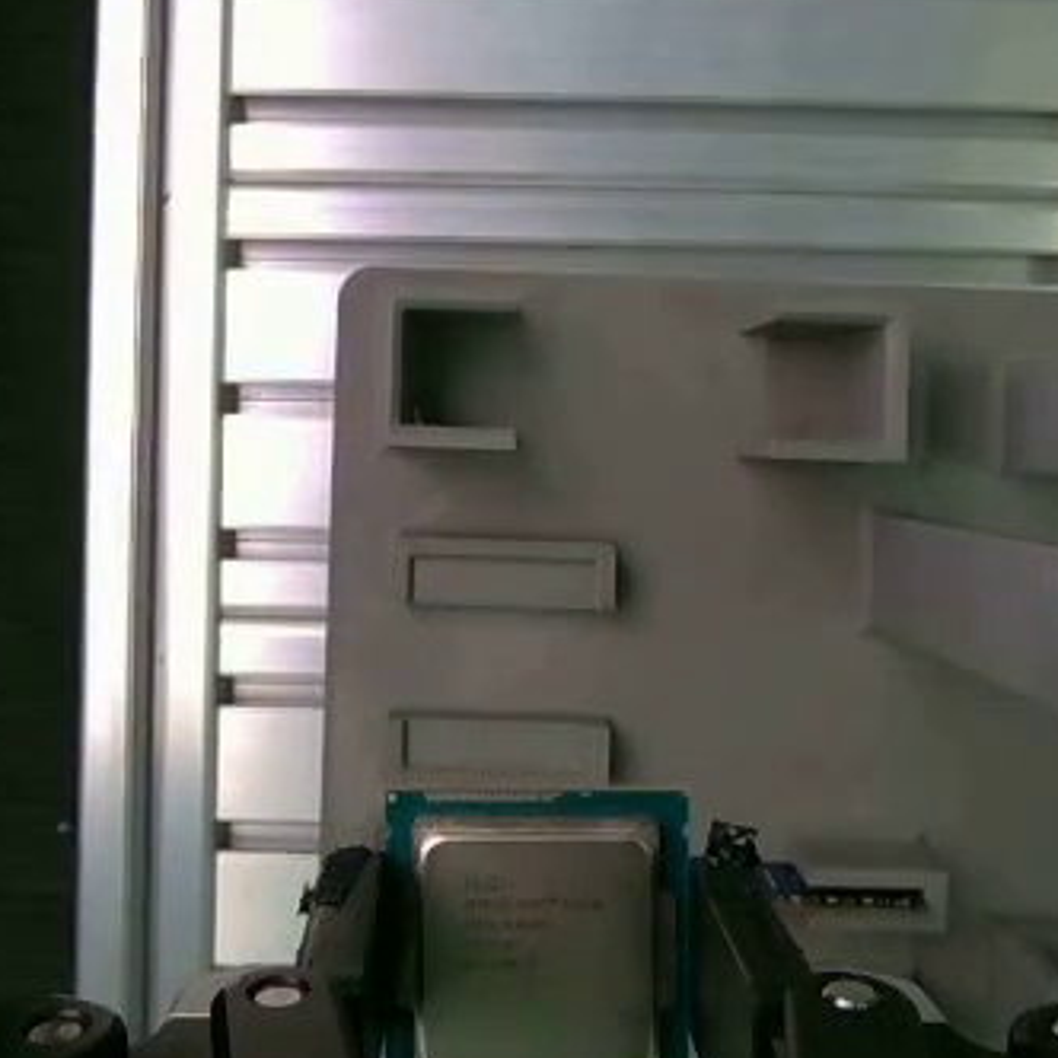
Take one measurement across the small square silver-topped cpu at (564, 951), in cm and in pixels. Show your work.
Physical size: about 2.7 cm
Edge pixels: (422, 951), (658, 951)
Size in pixels = 658 - 422 = 236 px
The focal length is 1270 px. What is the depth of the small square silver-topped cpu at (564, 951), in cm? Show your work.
Depth = focal length * physical size / size in pixels = 1270 * 2.7 / 236 = 14.5 cm
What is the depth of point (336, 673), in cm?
33.9
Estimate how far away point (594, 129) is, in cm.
35.1
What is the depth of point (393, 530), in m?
0.340
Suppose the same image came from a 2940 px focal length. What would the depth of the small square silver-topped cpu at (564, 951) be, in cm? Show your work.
Depth = focal length * physical size / size in pixels = 2940 * 2.7 / 236 = 33.6 cm
